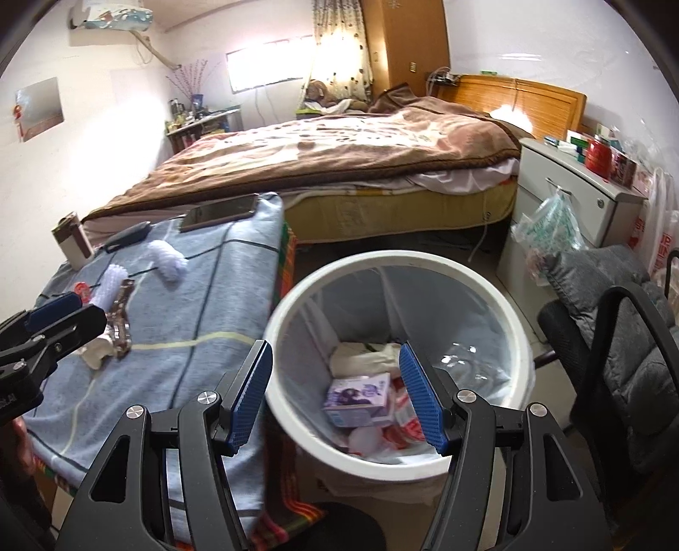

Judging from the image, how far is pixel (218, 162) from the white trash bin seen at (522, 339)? 124.5 centimeters.
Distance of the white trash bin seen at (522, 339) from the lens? 18.5 centimeters.
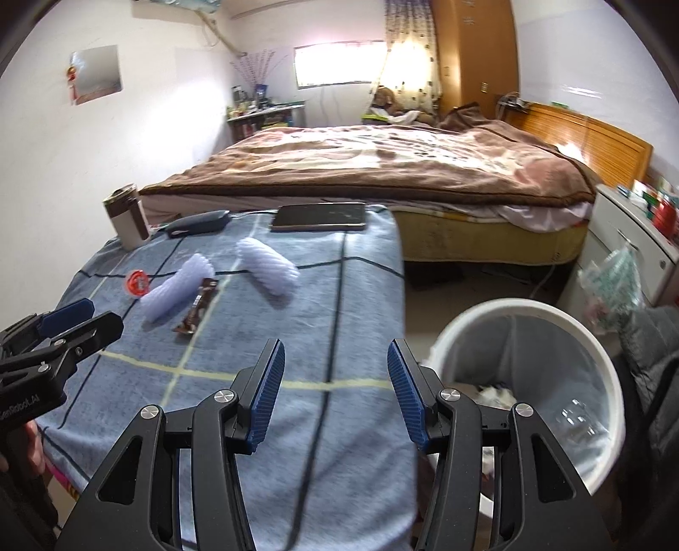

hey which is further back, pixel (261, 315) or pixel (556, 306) Pixel (556, 306).
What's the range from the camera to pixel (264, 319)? 26.8 centimeters.
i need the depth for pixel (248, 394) 7.9 centimeters.
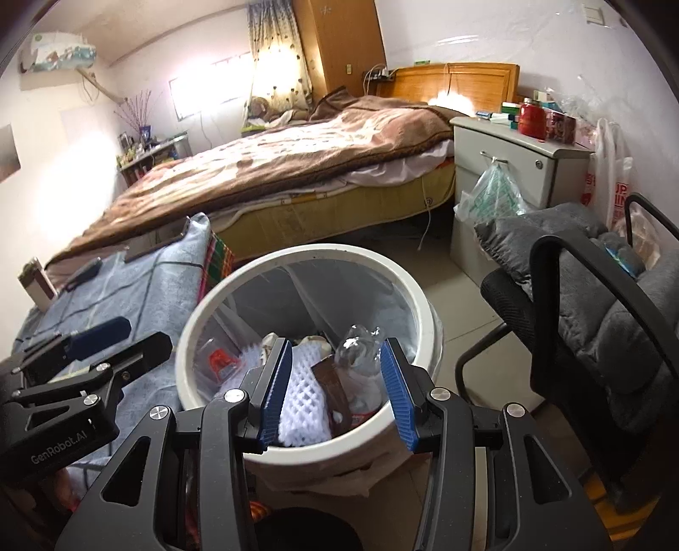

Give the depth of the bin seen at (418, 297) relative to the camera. 22.0 centimeters.
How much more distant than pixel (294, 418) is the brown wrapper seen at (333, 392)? 3.2 centimeters.
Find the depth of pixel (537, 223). 36.4 centimeters.
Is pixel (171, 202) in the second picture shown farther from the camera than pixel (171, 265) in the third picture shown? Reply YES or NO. YES.
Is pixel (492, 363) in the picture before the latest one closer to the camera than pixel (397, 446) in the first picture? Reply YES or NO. NO.
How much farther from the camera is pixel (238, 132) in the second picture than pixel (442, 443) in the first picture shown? 219.7 centimeters.
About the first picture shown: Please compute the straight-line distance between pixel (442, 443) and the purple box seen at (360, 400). 20.8 centimeters.
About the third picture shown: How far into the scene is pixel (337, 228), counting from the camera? 83.4 centimeters.
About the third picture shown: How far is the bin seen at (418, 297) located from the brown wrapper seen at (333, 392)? 10.9 centimeters.
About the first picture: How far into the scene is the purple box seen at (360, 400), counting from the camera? 25.4 centimeters.
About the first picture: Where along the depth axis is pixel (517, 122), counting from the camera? 88.0 centimeters.
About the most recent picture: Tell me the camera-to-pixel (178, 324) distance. 26.3 centimeters.
